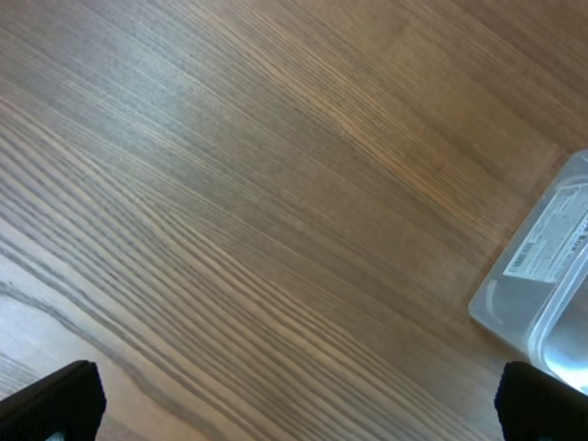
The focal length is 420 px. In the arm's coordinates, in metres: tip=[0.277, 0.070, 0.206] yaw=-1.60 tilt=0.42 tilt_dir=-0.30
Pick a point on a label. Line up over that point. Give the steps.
Label: at (579, 204)
Going straight down, the gripper lands at: (266, 263)
Error right in the image ~ 0.205 m
Error up in the image ~ 0.045 m
Image right, in the arm's axes = (cos(yaw), sin(yaw)) = (cos(-1.60), sin(-1.60)) = (-0.029, -1.000)
Image up, in the arm's axes = (-sin(yaw), cos(yaw)) = (1.000, -0.029)
Move = error right * image right + error up * image up = 0.205 * (-0.029, -1.000) + 0.045 * (1.000, -0.029) = (0.039, -0.206) m
Goal = tip + move = (0.277, 0.070) + (0.039, -0.206) = (0.316, -0.136) m
Length of the move = sqrt(0.039**2 + (-0.206)**2) = 0.210 m
Lined up already (within 0.02 m)? 0.210 >= 0.02, so no
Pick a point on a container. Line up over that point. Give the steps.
Container: at (544, 302)
Going straight down, the gripper lands at: (266, 263)
Error right in the image ~ 0.158 m
Error up in the image ~ -0.012 m
Image right, in the arm's axes = (cos(yaw), sin(yaw)) = (cos(-1.60), sin(-1.60)) = (-0.029, -1.000)
Image up, in the arm's axes = (-sin(yaw), cos(yaw)) = (1.000, -0.029)
Move = error right * image right + error up * image up = 0.158 * (-0.029, -1.000) + (-0.012) * (1.000, -0.029) = (-0.017, -0.158) m
Goal = tip + move = (0.277, 0.070) + (-0.017, -0.158) = (0.260, -0.088) m
Length of the move = sqrt((-0.017)**2 + (-0.158)**2) = 0.159 m
Lined up already (within 0.02 m)? 0.159 >= 0.02, so no
